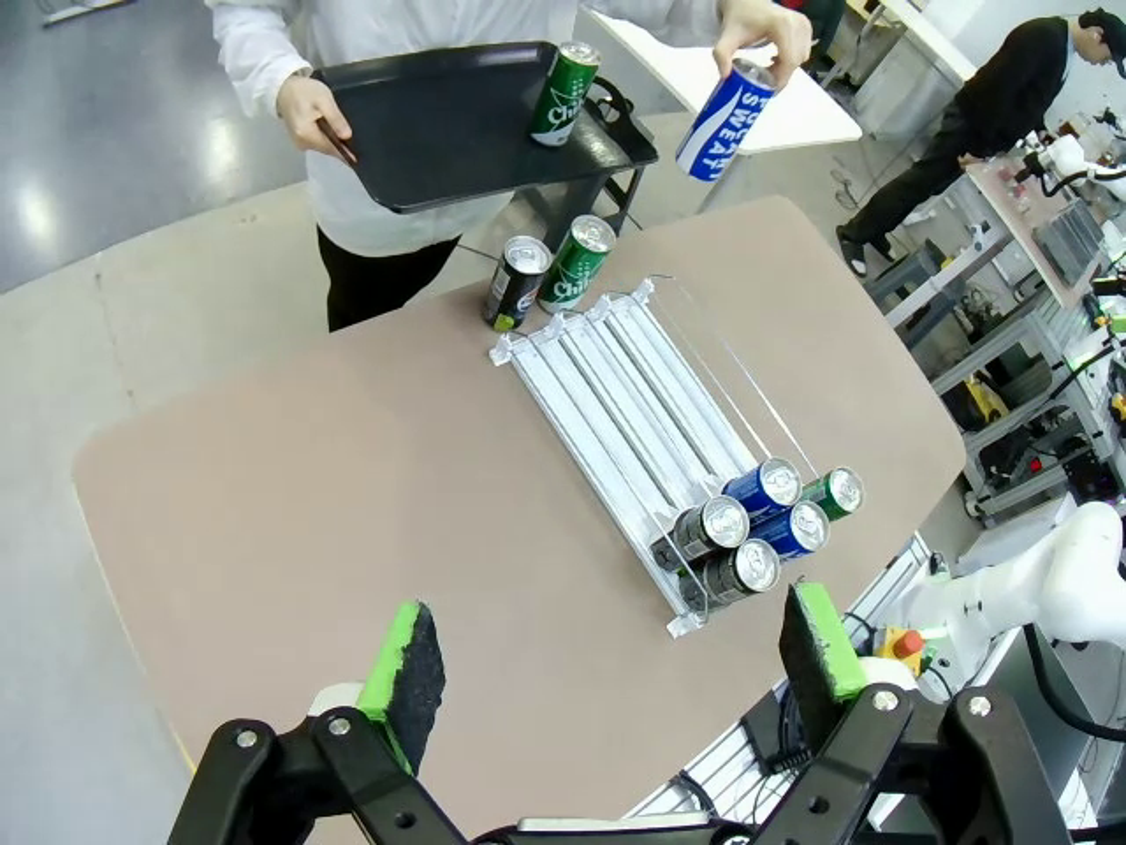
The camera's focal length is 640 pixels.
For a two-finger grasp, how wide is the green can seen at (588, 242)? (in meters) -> Something like 0.050 m.
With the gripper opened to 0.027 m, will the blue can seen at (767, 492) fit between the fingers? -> No
